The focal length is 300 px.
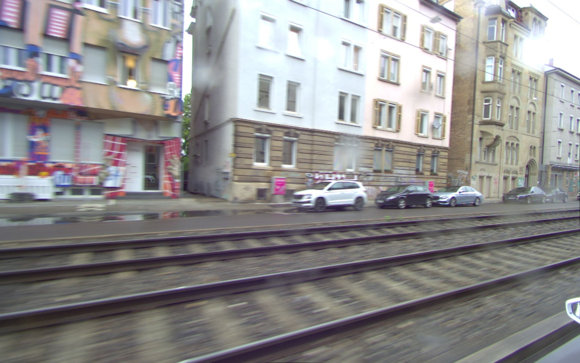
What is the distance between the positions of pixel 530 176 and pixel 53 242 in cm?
4361

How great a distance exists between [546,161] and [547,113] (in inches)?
223

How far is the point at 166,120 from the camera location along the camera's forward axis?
16.7 metres

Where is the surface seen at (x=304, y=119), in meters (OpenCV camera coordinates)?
(0.77, -3.88, 18.73)

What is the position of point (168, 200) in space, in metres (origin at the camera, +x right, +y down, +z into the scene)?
(-6.47, 0.83, 15.50)

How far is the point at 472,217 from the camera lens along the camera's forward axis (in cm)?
1208

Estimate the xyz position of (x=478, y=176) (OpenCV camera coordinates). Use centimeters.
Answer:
(1842, -67, 2946)

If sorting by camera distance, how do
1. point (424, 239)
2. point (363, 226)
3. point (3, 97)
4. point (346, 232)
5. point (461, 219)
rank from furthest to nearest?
point (3, 97)
point (461, 219)
point (363, 226)
point (346, 232)
point (424, 239)

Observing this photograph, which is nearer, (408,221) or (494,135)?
(408,221)

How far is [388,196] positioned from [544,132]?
106 ft

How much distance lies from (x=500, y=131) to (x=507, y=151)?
2883 millimetres

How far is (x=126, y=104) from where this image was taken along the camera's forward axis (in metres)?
14.8

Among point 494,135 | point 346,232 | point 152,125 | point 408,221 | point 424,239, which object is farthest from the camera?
point 494,135

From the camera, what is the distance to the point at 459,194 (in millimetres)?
20622

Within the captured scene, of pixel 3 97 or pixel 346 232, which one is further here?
pixel 3 97

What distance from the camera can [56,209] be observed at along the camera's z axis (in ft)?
37.8

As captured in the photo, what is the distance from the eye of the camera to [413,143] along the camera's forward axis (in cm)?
2404

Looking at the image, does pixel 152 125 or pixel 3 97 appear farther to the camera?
pixel 152 125

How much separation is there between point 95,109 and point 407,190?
17.4 metres

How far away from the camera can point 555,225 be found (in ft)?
34.3

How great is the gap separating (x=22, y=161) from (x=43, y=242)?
9886mm

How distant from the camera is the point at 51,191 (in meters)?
14.4

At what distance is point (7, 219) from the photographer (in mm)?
12679
